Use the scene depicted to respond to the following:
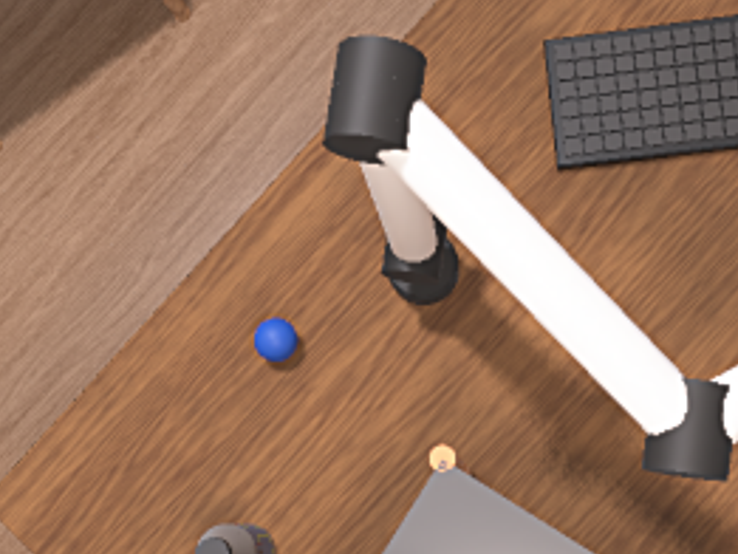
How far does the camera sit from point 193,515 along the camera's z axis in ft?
3.612

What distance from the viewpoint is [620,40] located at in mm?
1128

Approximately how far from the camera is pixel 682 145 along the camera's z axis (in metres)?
1.101

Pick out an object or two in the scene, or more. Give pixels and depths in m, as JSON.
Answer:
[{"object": "bottle", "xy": [236, 552], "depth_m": 0.970}]

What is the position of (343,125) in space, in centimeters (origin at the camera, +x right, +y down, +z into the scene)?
(-1.4, -8.4, 65.0)

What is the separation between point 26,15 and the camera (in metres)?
1.968

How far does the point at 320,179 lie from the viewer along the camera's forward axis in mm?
1157

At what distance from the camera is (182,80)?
1.906 metres

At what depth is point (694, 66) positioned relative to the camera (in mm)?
1113

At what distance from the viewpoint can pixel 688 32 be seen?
1.121m
